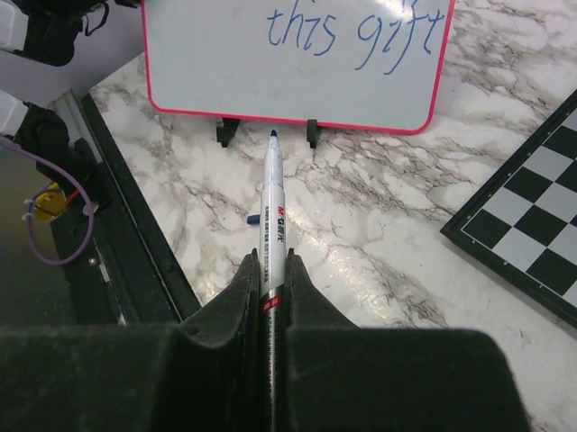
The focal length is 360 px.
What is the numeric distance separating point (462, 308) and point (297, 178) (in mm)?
261

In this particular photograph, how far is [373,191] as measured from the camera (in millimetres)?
455

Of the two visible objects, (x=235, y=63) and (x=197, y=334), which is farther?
(x=235, y=63)

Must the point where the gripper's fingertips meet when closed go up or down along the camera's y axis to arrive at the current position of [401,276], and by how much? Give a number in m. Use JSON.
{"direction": "down", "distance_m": 0.046}

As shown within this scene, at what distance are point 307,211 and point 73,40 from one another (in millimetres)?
426

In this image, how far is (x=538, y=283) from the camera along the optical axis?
0.335 m

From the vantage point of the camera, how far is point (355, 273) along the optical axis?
1.346ft

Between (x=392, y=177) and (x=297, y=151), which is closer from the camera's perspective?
(x=392, y=177)

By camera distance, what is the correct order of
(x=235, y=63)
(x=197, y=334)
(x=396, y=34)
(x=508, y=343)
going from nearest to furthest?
(x=197, y=334) < (x=508, y=343) < (x=396, y=34) < (x=235, y=63)

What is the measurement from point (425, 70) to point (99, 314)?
1.782ft

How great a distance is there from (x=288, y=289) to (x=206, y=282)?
377mm

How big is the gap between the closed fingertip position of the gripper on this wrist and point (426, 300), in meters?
0.280

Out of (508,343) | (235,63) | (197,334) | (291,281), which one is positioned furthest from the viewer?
(235,63)

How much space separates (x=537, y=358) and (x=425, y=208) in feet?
0.613

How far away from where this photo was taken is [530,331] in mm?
336

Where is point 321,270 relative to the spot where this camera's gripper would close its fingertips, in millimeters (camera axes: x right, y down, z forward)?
(42, 43, 275)

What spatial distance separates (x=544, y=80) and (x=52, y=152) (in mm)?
709

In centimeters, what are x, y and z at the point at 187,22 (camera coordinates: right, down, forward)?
(-14.5, -27.5, 49.3)

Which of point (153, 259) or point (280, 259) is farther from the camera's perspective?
point (153, 259)

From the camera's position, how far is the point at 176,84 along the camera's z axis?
518mm

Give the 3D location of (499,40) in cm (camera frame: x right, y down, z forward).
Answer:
(30.7, -26.2, 51.6)

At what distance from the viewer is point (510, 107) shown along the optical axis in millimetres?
458

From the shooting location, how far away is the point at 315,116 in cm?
49.8

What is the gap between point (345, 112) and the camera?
0.489m

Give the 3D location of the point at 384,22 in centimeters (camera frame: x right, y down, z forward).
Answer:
(12.1, -25.3, 45.2)

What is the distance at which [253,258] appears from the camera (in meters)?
0.131

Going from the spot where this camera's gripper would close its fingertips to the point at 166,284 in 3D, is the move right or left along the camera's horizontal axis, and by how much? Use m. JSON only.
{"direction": "left", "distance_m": 0.164}
